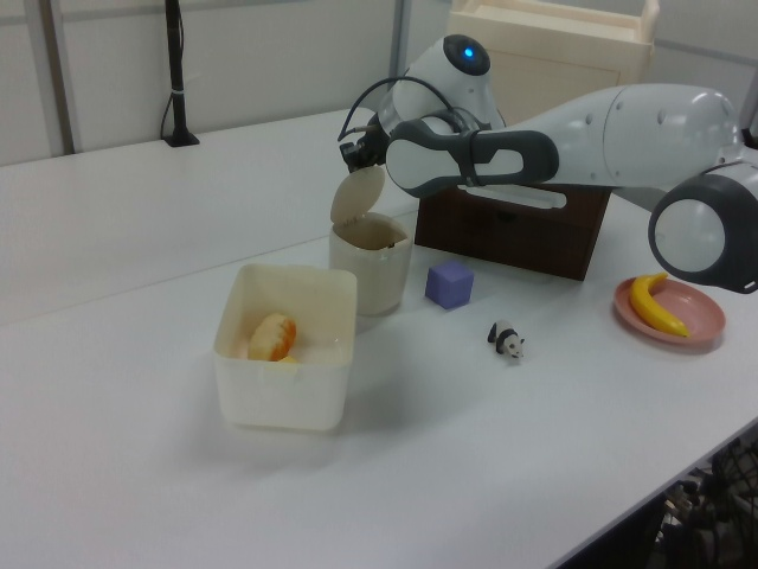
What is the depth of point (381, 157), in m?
1.17
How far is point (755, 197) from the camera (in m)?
0.64
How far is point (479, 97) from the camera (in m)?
0.94
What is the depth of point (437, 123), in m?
0.93
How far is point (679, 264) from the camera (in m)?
0.67
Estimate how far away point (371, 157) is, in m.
1.15
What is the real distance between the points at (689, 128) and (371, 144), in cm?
52.2
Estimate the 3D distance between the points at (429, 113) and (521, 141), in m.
0.22
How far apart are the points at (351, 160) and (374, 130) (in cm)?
8.0
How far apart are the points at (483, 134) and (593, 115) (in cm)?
13.0
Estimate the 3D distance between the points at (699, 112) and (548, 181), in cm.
17.7
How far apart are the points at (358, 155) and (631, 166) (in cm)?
54.0
